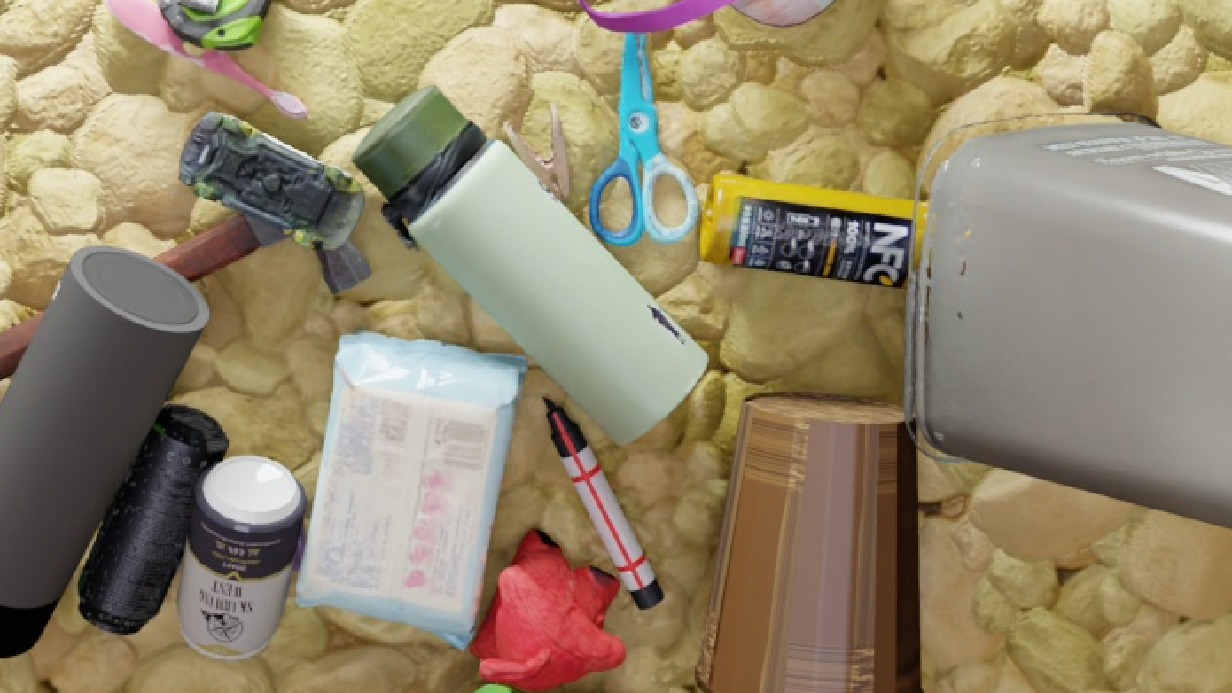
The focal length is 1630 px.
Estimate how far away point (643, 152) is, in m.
0.947
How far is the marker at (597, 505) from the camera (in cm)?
99.1
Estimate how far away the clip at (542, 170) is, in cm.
95.1
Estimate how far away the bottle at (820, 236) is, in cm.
94.3
